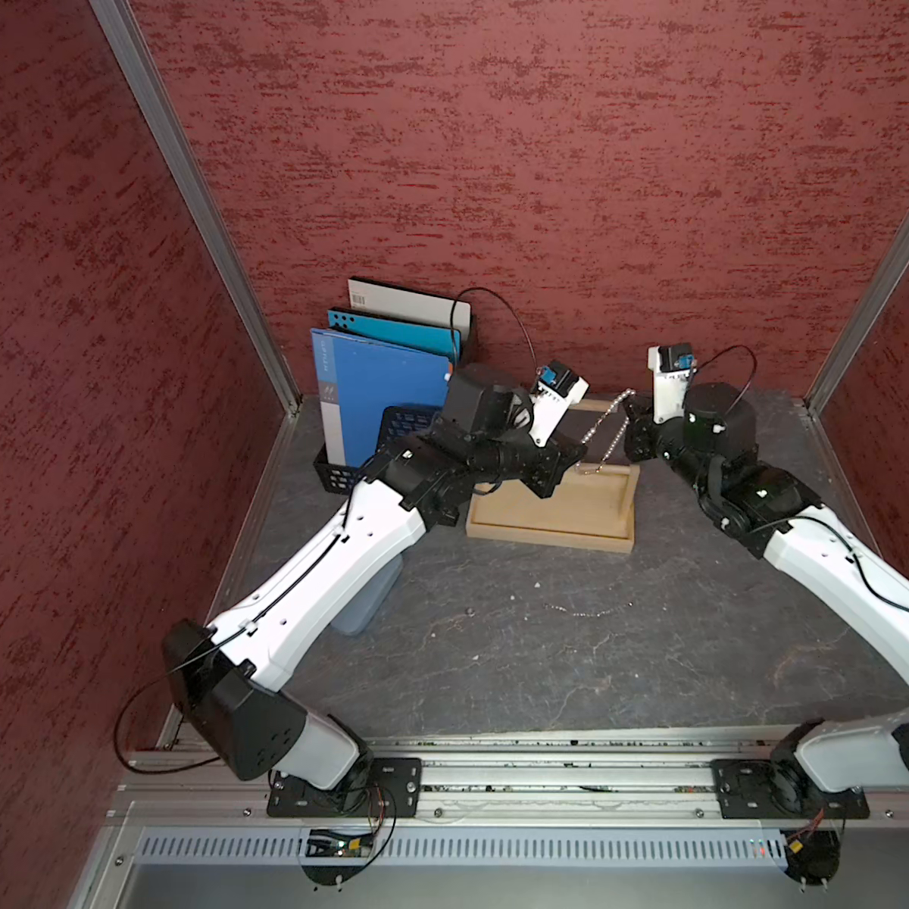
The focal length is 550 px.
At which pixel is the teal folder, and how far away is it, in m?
(420, 338), 0.948 m
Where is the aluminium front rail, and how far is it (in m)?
(605, 819), 0.747 m
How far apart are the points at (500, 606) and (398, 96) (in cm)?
79.8
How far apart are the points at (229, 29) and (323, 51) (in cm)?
12.2
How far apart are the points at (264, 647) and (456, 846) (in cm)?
48.8
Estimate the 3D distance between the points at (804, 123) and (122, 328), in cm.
102.8
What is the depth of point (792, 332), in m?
1.134
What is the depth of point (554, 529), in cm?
101.2
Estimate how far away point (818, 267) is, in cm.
101.8
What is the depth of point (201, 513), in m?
0.930
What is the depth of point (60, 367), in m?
0.656
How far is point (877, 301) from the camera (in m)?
1.045
